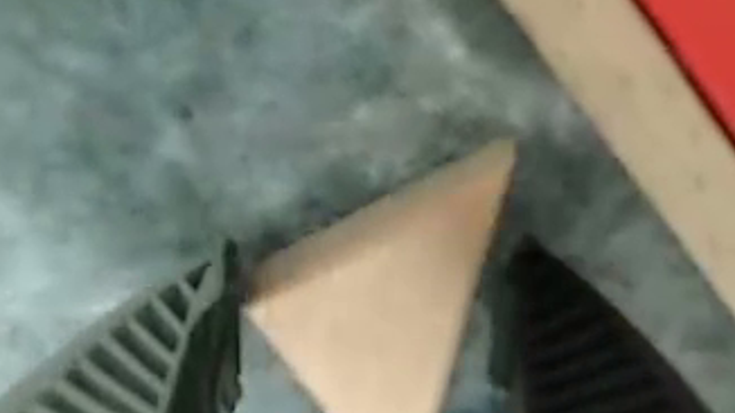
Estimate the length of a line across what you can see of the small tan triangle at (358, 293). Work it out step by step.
Actual size ≈ 2.2 cm
Opposite edges: (261, 264), (464, 326)
Size in pixels = √((464 - 261)² + (326 - 264)²) = 212 px
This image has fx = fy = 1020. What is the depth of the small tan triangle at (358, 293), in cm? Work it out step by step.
Distance = focal length × actual size / size in pixels = 1020 × 2.2 / 212 = 10.6 cm
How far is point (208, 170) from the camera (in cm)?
10.3
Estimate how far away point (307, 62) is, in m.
0.098
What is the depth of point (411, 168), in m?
0.104
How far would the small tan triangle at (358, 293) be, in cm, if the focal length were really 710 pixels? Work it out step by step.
Distance = focal length × actual size / size in pixels = 710 × 2.2 / 212 = 7.4 cm
